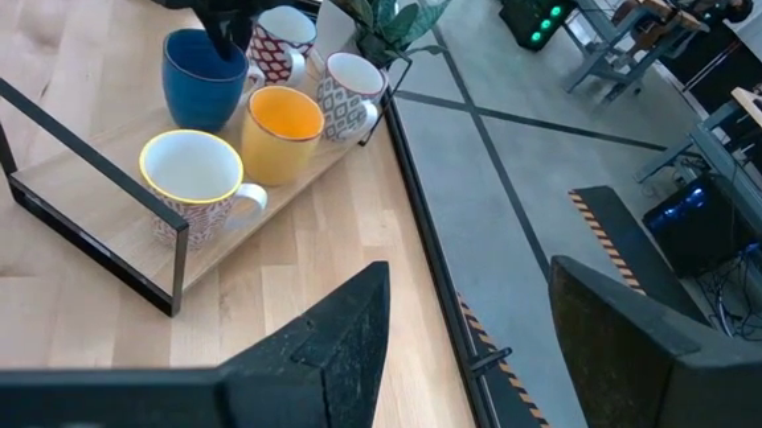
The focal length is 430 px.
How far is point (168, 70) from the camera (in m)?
0.455
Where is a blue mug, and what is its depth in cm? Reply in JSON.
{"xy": [204, 79], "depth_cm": 45.7}
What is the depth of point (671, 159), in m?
2.841
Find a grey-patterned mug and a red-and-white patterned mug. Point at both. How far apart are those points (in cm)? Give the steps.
Grey-patterned mug: pixel (353, 82), depth ≈ 56.1 cm
Red-and-white patterned mug: pixel (283, 31), depth ≈ 55.2 cm
Difference across the image ≈ 11.0 cm
Depth difference = 56.1 - 55.2 = 0.9 cm
Distance = √(difference across the image² + depth difference²) = √(11.0² + 0.9²) = 11.0 cm
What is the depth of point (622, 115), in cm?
336.8
